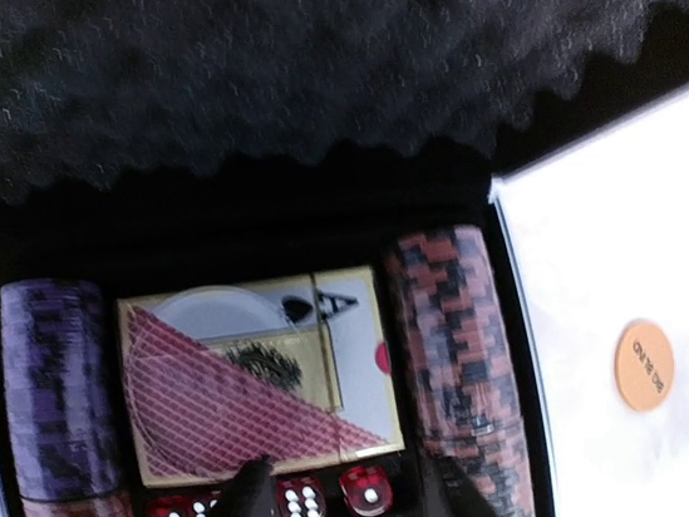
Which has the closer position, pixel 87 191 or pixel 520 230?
pixel 87 191

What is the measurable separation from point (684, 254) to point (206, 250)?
27.6cm

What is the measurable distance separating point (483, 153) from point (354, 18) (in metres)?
0.09

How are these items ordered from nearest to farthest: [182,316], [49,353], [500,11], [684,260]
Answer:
[500,11]
[49,353]
[182,316]
[684,260]

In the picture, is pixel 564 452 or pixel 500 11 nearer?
pixel 500 11

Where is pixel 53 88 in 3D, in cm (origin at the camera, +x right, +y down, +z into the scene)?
(-6.1, -3.5, 7.4)

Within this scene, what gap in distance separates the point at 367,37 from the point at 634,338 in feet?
0.69

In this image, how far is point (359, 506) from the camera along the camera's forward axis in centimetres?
13.7

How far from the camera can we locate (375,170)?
0.485 feet

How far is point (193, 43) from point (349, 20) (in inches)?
1.18

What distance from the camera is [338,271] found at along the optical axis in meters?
0.15

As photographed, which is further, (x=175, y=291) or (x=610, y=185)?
(x=610, y=185)

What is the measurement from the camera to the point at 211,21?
6.9cm

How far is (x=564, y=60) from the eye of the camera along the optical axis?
9.2 cm

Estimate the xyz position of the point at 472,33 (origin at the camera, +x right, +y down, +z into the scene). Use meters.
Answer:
(0.027, -0.048, 0.084)

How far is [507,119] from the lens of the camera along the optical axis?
0.13 m

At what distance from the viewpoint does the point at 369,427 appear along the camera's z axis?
142 millimetres

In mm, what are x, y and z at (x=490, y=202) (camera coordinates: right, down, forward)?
(56, -22, 165)

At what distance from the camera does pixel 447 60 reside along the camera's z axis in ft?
0.32

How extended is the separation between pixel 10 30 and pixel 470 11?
8.4cm

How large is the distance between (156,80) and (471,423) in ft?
0.43

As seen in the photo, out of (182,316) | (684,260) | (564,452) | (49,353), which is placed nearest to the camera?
(49,353)

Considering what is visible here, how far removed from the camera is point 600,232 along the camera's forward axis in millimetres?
214
